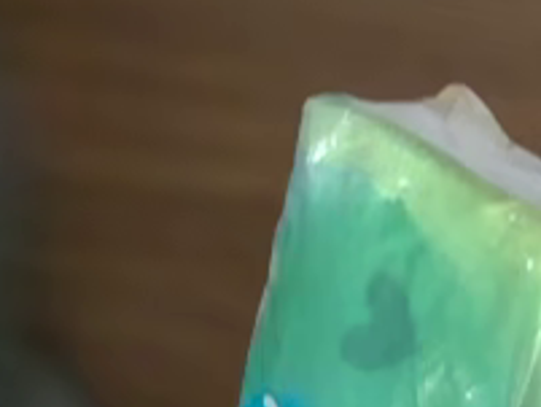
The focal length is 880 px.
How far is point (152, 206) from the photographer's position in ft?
1.486

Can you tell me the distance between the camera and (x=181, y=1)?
0.504m

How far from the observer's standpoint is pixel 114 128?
475 mm

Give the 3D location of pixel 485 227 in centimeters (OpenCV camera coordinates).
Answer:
(1.9, 0.2, 7.4)

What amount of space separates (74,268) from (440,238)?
0.384 meters

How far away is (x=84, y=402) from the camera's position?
415 mm

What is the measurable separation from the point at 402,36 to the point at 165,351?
0.207 meters

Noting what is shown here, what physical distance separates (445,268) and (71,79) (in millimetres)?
438

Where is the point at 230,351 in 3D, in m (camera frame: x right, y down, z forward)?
(-0.017, 0.069, 0.415)

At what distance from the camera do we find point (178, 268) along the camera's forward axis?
0.436m

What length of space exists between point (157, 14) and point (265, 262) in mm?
160

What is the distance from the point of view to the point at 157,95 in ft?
1.575

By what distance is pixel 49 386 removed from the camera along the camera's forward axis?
42.0 cm

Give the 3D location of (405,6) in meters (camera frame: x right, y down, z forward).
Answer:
(0.075, -0.108, 0.483)

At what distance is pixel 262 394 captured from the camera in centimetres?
8.3

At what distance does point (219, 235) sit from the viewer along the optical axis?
0.441 metres
